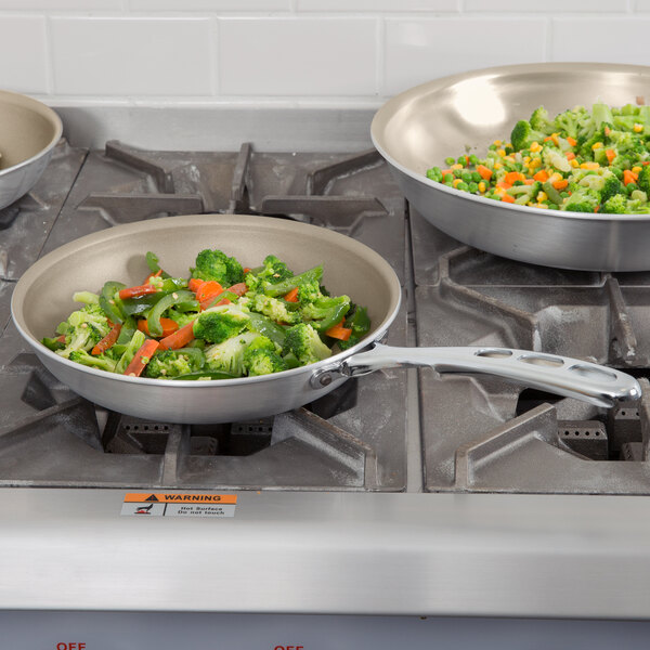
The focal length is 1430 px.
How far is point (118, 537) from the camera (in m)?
0.852
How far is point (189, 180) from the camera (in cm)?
129.2
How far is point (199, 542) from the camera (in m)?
0.850
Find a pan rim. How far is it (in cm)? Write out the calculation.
Position in the image: (196, 384)
Edge pixels: (11, 302), (398, 302)
Span in pixels = 398 - 11 = 387 px
Actual span ≈ 25.4 cm
Depth = focal length · actual span / span in pixels = 1430 · 25.4 / 387 = 93.9 cm
